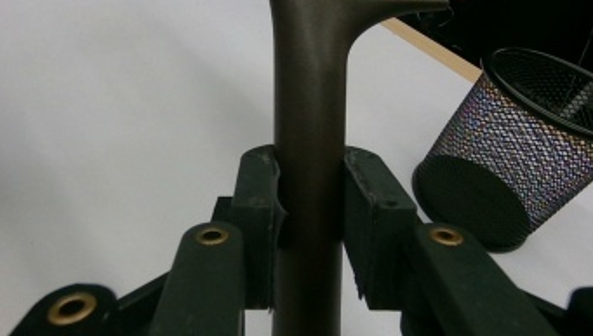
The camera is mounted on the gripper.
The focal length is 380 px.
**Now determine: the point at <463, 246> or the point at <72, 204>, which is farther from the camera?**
The point at <72, 204>

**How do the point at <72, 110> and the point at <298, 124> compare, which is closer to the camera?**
The point at <298, 124>

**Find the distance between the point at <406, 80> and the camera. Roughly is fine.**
0.39 meters

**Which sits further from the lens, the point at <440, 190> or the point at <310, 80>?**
The point at <440, 190>

